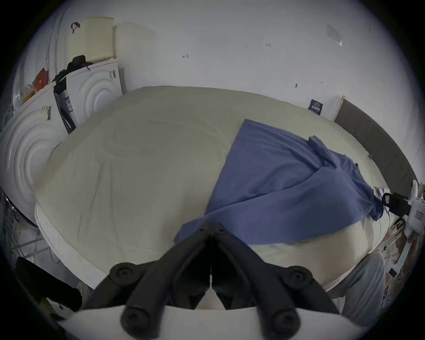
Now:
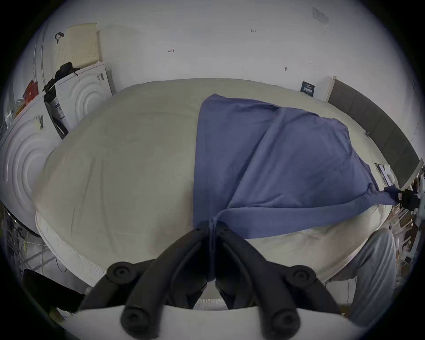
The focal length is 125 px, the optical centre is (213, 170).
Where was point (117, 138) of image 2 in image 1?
[128, 146]
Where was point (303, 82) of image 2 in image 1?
[312, 100]
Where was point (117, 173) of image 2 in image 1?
[128, 185]
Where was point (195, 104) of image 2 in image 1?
[207, 118]
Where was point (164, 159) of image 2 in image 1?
[176, 178]
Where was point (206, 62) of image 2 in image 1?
[219, 72]
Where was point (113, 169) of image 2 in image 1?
[123, 180]
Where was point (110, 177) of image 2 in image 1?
[121, 189]
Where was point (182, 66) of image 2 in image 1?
[195, 73]
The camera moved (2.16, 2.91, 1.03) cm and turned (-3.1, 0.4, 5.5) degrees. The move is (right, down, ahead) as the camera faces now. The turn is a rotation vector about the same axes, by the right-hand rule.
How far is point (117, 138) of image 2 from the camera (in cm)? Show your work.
Same point in image 1: (128, 146)
Lens distortion: too large to triangulate
Depth by eye ≈ 26.9 cm
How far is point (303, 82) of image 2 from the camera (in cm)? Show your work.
Same point in image 1: (312, 100)
Lens distortion: too large to triangulate
Depth by eye ≈ 79.8 cm
